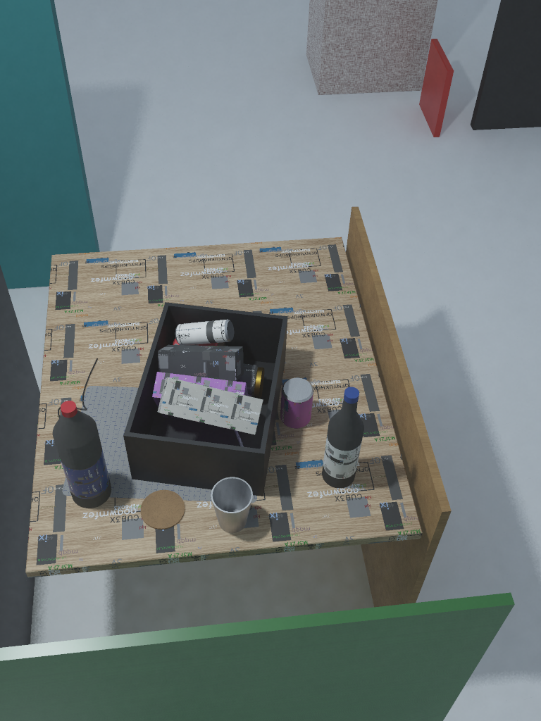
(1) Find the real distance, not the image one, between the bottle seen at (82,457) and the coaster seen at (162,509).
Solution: Around 24 centimetres, point to point.
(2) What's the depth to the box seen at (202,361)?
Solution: Approximately 183 centimetres.
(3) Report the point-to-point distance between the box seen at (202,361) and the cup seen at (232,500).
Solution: Roughly 33 centimetres in a straight line.
